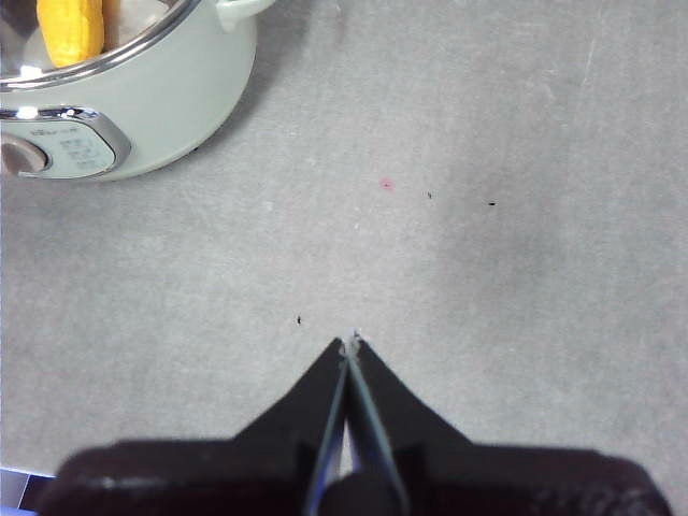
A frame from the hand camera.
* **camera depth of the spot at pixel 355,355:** 0.117 m
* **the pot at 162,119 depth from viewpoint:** 0.325 m
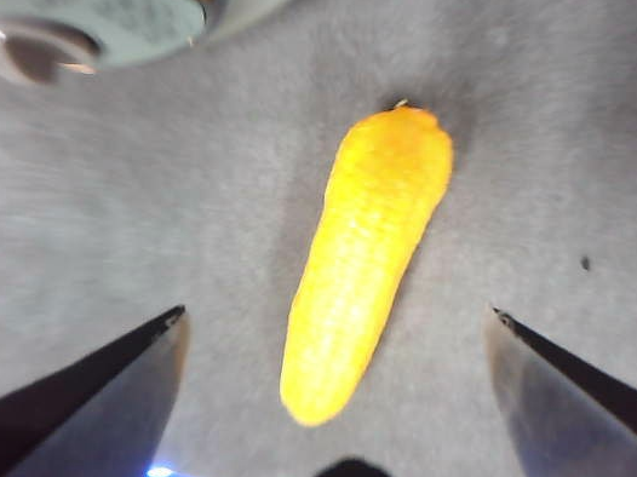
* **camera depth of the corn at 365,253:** 0.210 m
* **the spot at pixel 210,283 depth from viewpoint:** 0.269 m
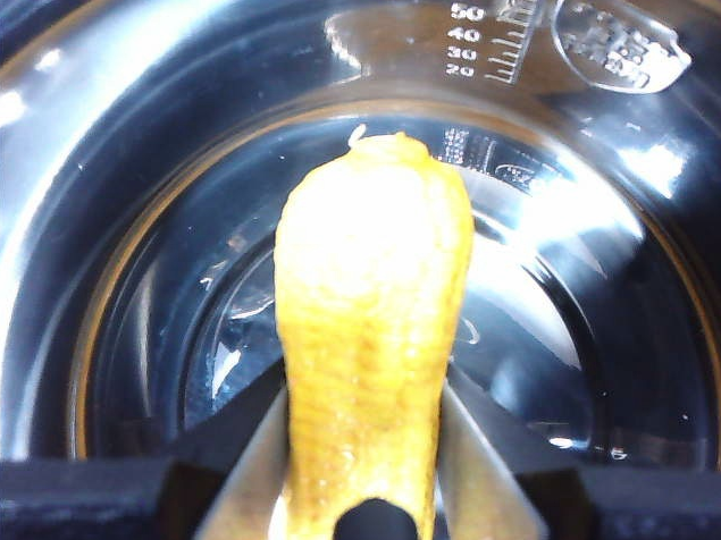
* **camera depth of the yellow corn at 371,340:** 0.096 m
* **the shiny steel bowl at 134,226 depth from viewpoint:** 0.165 m
